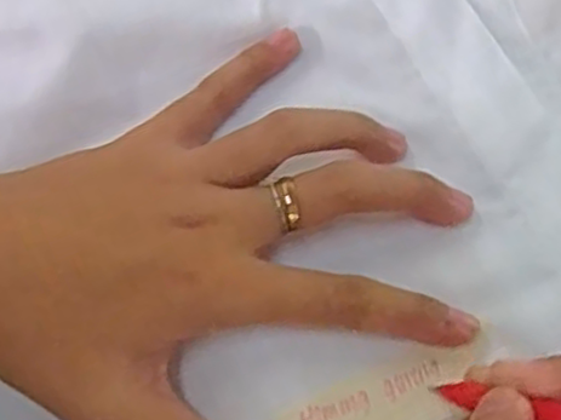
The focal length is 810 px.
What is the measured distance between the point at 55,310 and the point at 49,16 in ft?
0.329

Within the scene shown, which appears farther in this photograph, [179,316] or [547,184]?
[547,184]

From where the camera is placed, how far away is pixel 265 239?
243mm

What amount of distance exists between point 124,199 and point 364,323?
0.258 feet

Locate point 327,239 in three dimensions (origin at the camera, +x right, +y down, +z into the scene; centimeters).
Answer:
(1.5, 0.9, 25.6)

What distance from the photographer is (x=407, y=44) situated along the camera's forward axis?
10.88 inches

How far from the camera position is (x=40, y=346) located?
220 millimetres

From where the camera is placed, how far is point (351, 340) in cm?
25.2

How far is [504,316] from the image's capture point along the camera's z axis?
0.831ft

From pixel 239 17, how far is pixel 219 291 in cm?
10.0

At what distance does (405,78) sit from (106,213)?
0.111 metres

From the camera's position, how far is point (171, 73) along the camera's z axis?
27.5cm

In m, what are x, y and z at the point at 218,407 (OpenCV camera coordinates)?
(-0.018, 0.059, 0.245)

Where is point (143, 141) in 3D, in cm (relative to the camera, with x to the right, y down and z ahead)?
(-4.2, -2.1, 25.4)

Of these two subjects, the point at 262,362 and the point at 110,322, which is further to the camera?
the point at 262,362

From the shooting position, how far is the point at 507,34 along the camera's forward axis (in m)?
0.277

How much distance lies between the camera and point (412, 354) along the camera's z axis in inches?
9.88

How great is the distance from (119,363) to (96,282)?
23mm

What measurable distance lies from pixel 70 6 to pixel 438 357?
0.162 metres

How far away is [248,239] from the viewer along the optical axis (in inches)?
9.44

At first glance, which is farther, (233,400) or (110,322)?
(233,400)
